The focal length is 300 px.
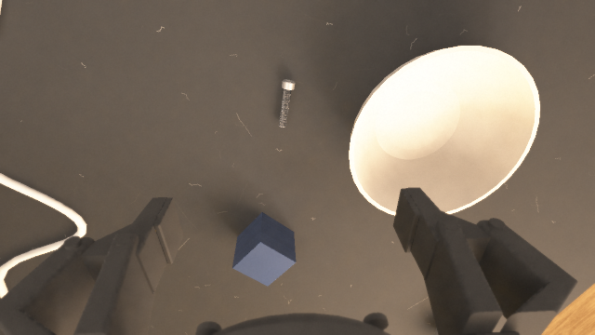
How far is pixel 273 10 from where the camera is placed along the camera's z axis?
198 mm

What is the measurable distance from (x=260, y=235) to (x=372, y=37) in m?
0.175

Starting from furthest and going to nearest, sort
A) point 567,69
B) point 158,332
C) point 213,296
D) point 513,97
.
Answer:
1. point 158,332
2. point 213,296
3. point 567,69
4. point 513,97

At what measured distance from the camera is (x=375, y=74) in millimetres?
223

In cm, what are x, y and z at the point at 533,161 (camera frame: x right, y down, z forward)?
(21.1, -0.5, 27.0)

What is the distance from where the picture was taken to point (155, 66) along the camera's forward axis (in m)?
0.211

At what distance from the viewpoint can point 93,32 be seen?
198 mm

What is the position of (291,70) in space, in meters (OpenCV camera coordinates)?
(-0.004, -0.070, 0.218)

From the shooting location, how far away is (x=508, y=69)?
186 mm

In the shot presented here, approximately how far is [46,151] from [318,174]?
219mm

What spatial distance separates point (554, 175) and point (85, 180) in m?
0.419

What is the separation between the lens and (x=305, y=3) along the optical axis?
197mm

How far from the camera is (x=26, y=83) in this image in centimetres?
21.2

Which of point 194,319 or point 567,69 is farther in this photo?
point 194,319

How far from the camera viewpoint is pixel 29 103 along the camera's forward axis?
0.219 meters

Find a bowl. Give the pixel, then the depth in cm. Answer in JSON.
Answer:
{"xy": [444, 127], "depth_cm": 24.3}

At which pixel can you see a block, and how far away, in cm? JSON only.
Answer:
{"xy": [264, 249], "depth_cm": 25.2}

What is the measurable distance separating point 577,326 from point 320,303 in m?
1.490

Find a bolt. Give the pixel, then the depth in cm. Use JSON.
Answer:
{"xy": [285, 100], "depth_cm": 22.1}

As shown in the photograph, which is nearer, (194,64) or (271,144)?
(194,64)
